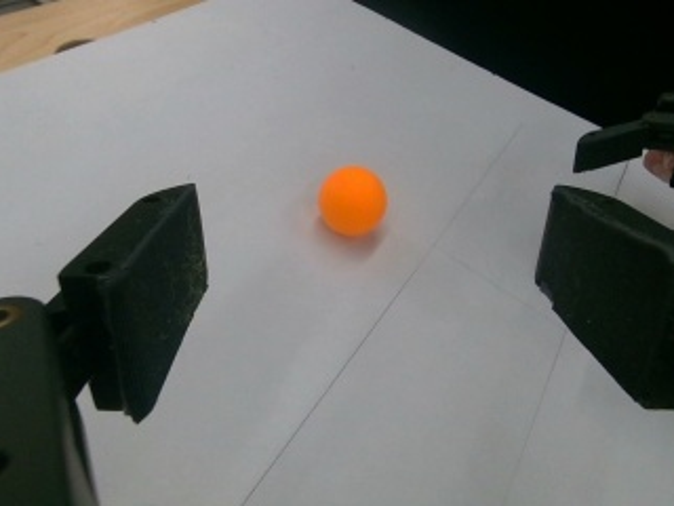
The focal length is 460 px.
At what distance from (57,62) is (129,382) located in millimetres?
341

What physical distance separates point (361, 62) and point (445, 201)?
177mm

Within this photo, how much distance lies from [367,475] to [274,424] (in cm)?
4.6

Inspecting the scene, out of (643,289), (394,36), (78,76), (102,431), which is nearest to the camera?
(643,289)

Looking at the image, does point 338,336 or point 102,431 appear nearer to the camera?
point 102,431

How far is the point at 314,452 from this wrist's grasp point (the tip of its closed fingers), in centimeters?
12.9

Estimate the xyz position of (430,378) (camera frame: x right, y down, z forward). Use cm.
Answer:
(4.8, 6.4, 23.1)

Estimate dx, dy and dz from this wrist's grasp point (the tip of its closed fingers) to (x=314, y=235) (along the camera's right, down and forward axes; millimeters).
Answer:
(-19, -6, 168)

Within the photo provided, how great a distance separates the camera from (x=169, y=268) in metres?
0.088

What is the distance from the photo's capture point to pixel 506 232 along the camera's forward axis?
1.023ft

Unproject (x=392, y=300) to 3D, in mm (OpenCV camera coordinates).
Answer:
(31, 27, 257)

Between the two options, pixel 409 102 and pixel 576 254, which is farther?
pixel 409 102

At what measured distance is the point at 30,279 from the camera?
0.723 ft

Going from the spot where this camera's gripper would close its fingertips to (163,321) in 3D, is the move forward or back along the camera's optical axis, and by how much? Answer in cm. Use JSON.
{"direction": "back", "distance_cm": 2.2}

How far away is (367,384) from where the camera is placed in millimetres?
222

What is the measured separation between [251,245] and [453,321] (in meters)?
0.122

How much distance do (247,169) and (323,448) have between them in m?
0.179

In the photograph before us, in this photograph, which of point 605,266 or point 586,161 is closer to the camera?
point 605,266

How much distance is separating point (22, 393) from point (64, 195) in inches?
9.33

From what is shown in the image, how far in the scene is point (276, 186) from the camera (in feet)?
0.965

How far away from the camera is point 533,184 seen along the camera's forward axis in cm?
35.4

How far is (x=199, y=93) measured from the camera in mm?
338

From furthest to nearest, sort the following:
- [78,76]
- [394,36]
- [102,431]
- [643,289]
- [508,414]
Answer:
1. [394,36]
2. [78,76]
3. [508,414]
4. [102,431]
5. [643,289]

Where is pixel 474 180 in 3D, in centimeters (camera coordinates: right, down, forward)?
(10.4, -5.5, 34.1)

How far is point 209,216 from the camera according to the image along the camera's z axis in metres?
0.268

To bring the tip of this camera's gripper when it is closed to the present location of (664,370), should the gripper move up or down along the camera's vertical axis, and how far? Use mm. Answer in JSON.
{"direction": "down", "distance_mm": 24}

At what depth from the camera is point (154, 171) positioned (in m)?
0.280
